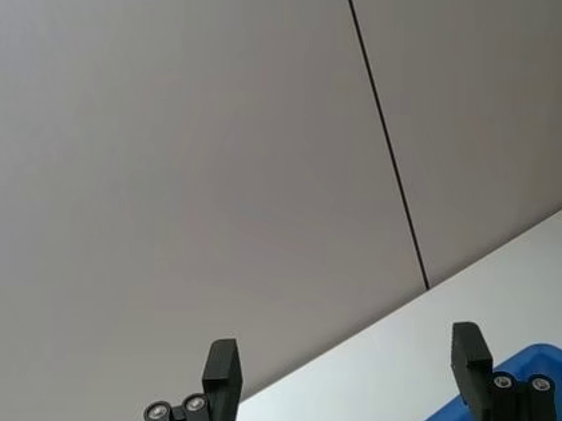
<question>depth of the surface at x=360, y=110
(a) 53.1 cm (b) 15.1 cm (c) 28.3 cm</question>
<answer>(a)</answer>
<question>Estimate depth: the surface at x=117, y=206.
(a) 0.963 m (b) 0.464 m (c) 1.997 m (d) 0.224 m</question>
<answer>(b)</answer>
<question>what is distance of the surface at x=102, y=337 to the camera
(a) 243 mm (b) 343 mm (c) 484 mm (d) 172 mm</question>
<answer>(c)</answer>
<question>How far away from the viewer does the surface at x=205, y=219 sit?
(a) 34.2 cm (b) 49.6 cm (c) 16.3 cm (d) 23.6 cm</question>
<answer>(b)</answer>
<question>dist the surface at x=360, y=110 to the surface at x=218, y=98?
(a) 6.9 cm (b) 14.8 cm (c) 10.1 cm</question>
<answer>(b)</answer>
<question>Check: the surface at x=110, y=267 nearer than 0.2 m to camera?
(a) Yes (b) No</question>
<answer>(b)</answer>
